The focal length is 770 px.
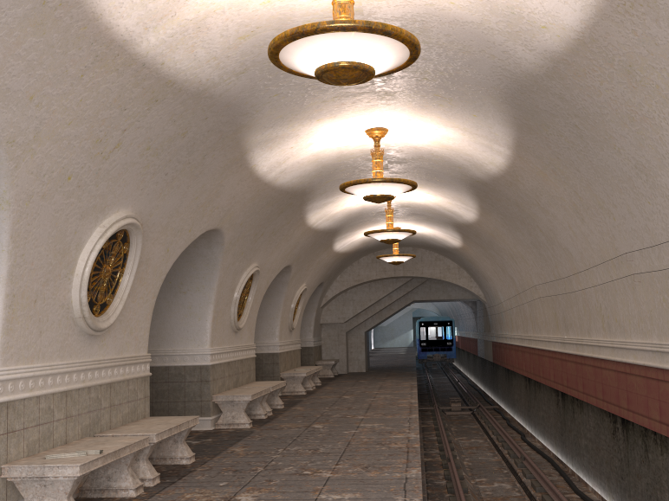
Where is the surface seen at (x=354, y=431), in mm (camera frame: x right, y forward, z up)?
(292, 10914, -2582)

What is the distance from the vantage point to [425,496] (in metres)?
11.2

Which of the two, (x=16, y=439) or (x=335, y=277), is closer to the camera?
(x=16, y=439)

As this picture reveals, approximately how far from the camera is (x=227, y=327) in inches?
504

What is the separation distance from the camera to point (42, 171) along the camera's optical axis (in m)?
5.78

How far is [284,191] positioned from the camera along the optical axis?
11.6 metres

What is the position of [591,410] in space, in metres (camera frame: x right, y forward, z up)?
(3.80, 11.21, -2.37)

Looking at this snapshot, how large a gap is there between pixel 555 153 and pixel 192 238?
4.49m

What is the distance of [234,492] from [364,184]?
4154mm

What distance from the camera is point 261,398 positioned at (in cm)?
1295

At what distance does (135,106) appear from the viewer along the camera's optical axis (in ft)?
20.7

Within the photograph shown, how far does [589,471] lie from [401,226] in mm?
9009

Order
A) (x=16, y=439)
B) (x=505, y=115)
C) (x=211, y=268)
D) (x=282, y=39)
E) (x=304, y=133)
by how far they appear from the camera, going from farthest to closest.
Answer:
(x=211, y=268) → (x=304, y=133) → (x=505, y=115) → (x=16, y=439) → (x=282, y=39)

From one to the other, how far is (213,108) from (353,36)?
2937mm

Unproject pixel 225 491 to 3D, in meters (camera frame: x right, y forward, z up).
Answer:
(-1.00, 7.05, -2.21)

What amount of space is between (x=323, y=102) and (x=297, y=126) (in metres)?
0.68

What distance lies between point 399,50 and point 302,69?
672 mm

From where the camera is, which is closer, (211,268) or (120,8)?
(120,8)

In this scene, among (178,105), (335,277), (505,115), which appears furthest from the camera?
(335,277)

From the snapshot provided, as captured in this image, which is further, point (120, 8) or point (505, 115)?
point (505, 115)

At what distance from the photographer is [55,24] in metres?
4.78

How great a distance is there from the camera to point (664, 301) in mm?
7327

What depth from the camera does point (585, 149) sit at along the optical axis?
290 inches
